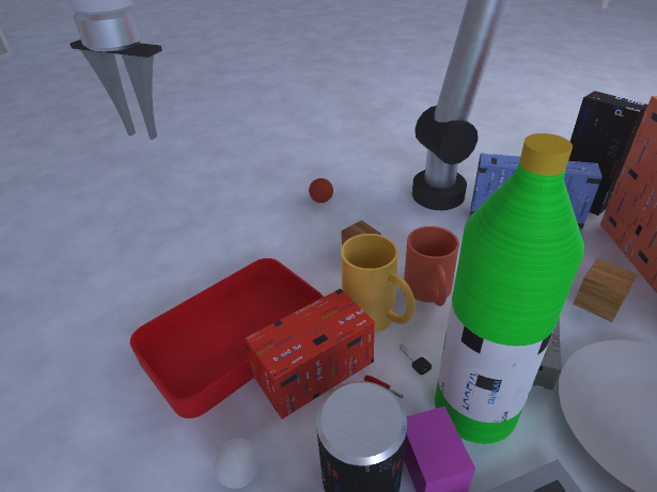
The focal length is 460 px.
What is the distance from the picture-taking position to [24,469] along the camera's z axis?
472mm

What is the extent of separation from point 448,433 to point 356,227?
1.098ft

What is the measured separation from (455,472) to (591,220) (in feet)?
1.724

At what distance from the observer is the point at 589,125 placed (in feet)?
2.290

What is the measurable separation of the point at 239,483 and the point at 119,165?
0.736m

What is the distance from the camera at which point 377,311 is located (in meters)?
0.560

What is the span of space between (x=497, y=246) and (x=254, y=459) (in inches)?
11.57

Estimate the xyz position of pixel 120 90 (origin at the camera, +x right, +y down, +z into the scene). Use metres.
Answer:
(-0.240, -0.180, 0.541)

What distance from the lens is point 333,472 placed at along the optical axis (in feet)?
1.231

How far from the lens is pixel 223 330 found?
596 mm

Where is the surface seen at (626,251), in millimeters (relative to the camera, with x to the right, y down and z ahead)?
(438, 8, 670)

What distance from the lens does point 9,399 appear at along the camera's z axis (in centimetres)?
53.5

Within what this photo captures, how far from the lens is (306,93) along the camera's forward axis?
48.07 inches

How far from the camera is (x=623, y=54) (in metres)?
1.363

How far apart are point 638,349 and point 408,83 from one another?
3.025 ft

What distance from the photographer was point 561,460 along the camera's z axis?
449mm

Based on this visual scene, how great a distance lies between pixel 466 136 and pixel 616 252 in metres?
0.284

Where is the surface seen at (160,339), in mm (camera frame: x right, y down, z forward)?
(-210, 118, 588)
